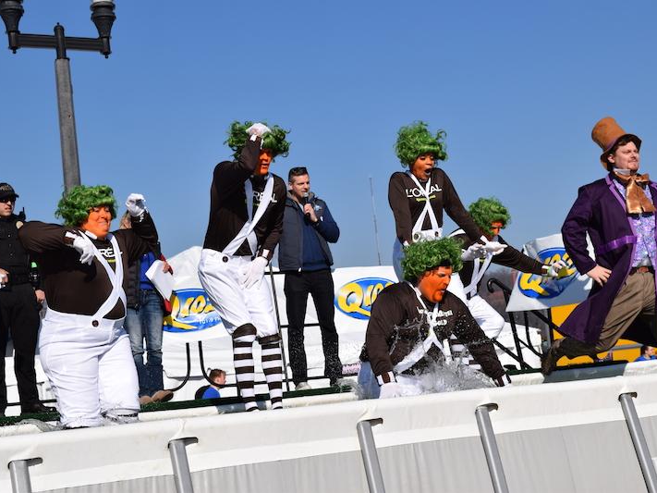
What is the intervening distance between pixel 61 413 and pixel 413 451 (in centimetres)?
244

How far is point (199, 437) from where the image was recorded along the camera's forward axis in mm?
3788

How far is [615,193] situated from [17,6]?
19.8 feet

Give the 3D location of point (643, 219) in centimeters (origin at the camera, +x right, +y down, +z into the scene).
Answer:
(215, -18, 700)

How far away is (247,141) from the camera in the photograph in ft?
21.8

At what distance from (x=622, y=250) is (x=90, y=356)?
358cm

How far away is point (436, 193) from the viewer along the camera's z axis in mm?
7959

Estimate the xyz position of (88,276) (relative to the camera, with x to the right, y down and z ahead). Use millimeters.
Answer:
(-1410, 174, 6016)

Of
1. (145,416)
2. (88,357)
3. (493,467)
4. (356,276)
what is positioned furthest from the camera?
(356,276)

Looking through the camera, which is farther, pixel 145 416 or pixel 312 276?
pixel 312 276

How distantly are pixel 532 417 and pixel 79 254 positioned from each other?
2891mm

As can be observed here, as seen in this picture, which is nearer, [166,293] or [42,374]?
[166,293]

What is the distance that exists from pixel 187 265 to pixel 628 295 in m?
9.09

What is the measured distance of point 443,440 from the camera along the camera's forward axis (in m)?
4.31

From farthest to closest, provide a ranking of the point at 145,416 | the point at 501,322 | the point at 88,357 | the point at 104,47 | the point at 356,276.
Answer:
1. the point at 356,276
2. the point at 104,47
3. the point at 501,322
4. the point at 145,416
5. the point at 88,357

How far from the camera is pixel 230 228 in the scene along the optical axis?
6944 millimetres

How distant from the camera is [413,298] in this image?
672 centimetres

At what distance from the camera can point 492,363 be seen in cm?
680

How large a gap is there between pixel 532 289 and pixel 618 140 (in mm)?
3975

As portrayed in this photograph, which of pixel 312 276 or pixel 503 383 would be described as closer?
pixel 503 383

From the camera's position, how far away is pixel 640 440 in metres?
4.73

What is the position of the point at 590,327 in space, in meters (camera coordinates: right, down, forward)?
(1.78, 0.55, 6.96)

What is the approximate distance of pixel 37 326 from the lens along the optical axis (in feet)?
27.7
